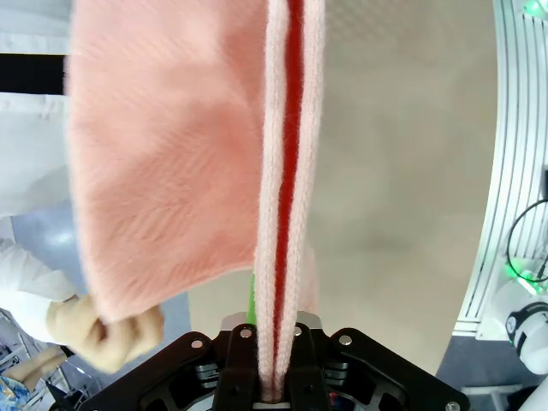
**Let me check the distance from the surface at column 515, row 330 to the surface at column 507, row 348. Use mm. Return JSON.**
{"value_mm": 1470}

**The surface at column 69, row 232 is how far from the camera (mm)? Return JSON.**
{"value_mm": 2041}

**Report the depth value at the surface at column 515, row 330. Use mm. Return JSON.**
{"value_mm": 488}

